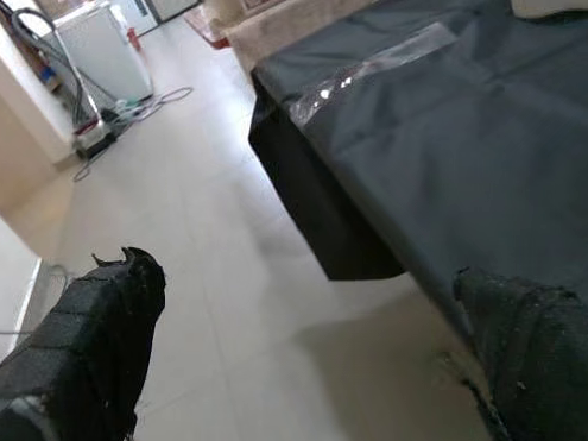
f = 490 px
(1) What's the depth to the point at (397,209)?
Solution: The point at (397,209) sits about 305 millimeters away.
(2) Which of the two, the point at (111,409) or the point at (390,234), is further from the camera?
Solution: It would be the point at (390,234).
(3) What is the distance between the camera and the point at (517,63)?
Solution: Roughly 379 millimeters.
